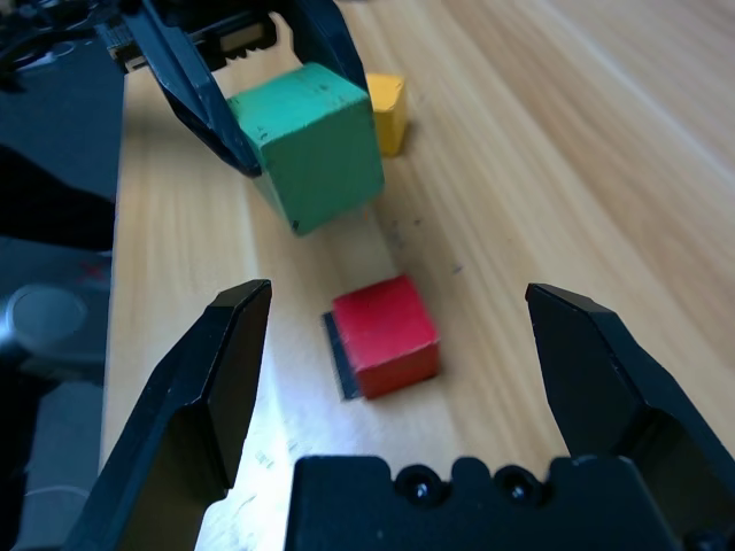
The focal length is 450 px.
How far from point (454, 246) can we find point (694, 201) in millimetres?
152

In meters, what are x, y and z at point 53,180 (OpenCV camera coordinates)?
(-0.707, -0.217, 1.027)

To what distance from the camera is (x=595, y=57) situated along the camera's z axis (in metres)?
0.373

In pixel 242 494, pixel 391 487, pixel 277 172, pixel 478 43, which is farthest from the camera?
pixel 478 43

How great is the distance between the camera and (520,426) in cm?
21.2

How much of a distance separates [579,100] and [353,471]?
0.367 meters

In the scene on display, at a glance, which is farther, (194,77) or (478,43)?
(478,43)

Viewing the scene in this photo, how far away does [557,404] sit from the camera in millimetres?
111

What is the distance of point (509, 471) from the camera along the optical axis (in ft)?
0.202

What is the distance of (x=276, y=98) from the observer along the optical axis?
16.0cm

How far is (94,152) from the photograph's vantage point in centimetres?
145.6

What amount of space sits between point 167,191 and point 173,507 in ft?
0.974

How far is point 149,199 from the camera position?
1.074 ft

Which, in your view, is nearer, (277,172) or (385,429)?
(277,172)

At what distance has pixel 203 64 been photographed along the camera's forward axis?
6.10 inches

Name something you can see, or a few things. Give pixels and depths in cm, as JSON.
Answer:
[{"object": "yellow block", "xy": [387, 109], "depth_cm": 29.8}]

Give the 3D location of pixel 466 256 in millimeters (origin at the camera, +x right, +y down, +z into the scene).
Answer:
(63, -11, 272)

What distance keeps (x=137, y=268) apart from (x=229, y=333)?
0.750 feet
